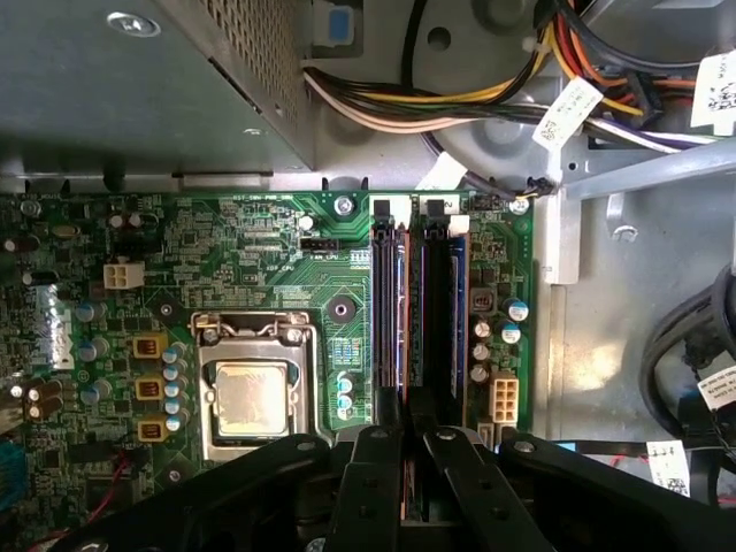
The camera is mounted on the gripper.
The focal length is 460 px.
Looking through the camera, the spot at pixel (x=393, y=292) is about 16 centimeters away.
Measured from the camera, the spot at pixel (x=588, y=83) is 15 centimeters away.
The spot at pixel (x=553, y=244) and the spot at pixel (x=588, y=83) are 7 centimeters apart.
